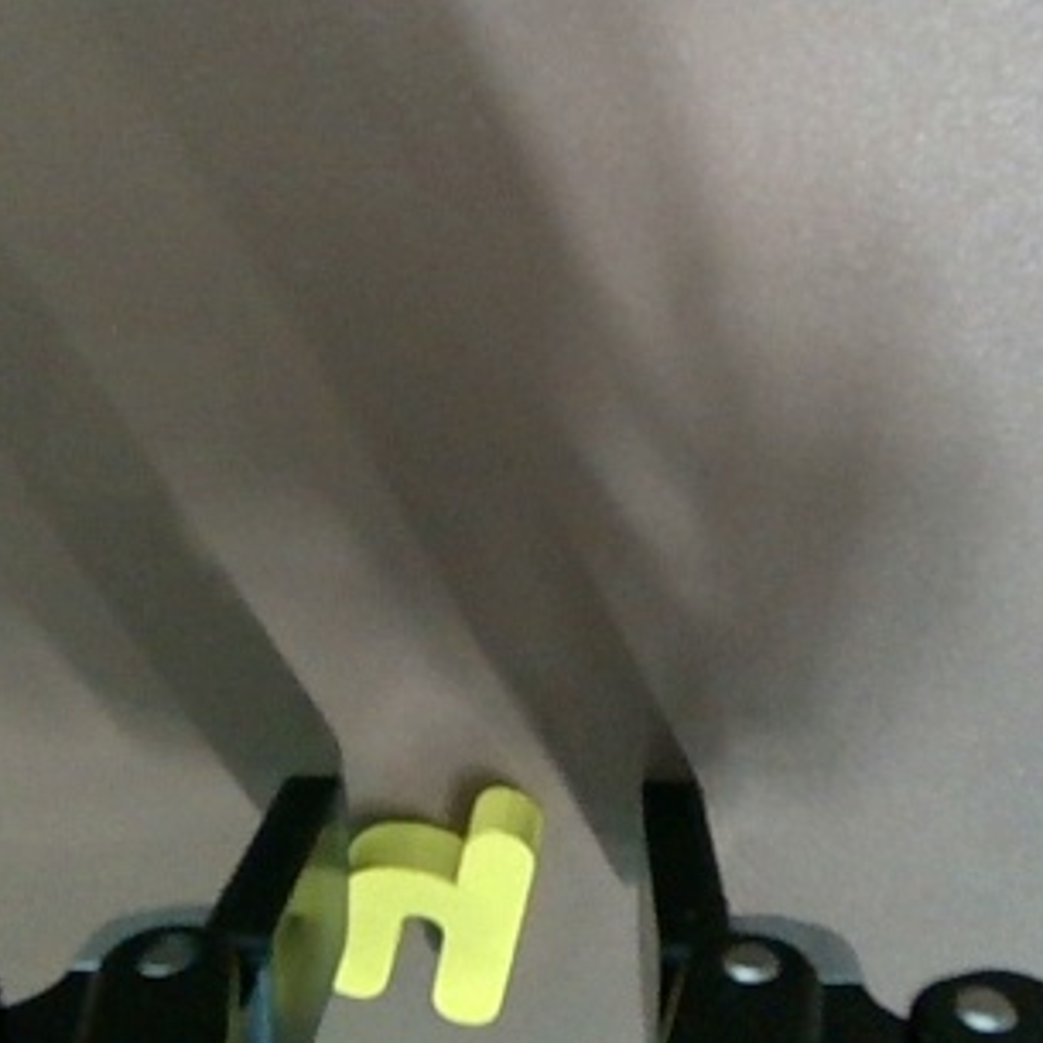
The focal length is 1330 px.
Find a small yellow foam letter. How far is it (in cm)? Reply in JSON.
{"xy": [466, 883], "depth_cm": 15.5}
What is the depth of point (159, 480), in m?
0.141
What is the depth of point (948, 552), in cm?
13.4
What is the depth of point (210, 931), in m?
0.121
